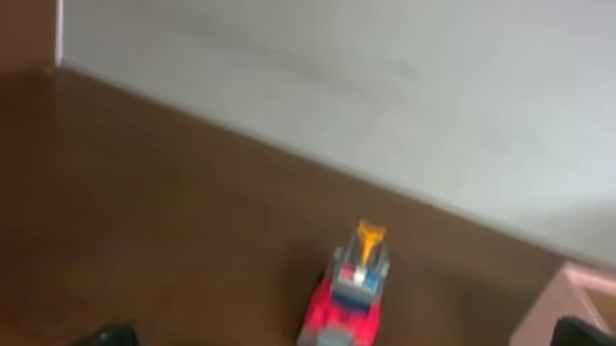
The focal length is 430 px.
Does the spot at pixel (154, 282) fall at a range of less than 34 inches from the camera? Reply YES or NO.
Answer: YES
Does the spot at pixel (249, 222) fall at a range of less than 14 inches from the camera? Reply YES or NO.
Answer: NO
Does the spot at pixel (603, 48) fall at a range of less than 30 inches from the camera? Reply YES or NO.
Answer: YES
